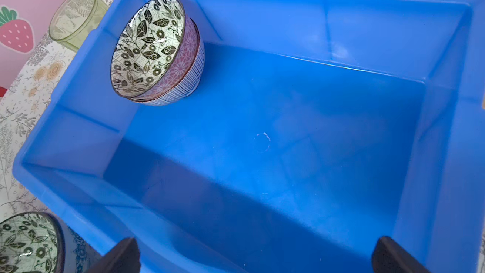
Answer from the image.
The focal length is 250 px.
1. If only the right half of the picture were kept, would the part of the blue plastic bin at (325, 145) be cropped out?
no
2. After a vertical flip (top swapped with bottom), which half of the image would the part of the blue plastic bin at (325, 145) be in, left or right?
right
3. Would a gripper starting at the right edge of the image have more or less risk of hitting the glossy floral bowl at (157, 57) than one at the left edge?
less
